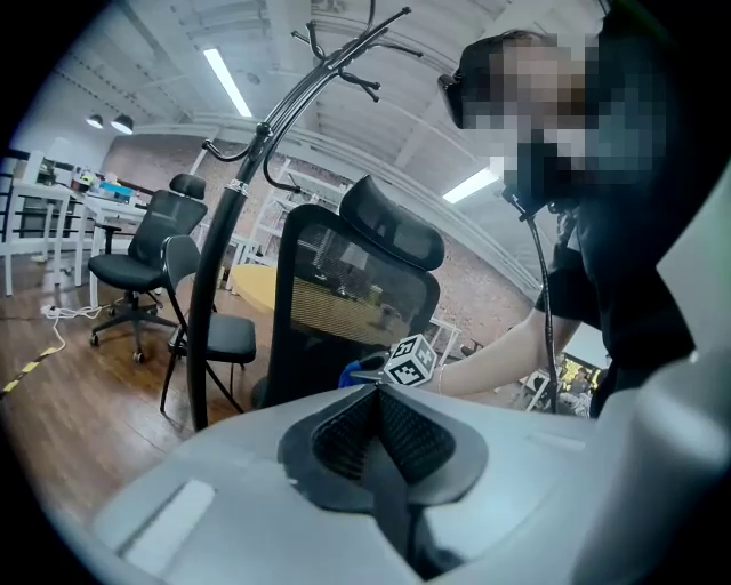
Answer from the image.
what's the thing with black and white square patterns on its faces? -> a marker cube
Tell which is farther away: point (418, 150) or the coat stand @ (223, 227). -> Point (418, 150)
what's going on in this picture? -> a person in dark clothes with a blurred-out face is reaching across a room with office chairs, a coat stand, tables and a wooden floor, seen past a gripper in the foreground.
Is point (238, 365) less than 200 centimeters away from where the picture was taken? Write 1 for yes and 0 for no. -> 1
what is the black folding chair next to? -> it's next to the black office chair with wheels on the left.
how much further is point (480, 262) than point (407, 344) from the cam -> Around 297.5 centimeters
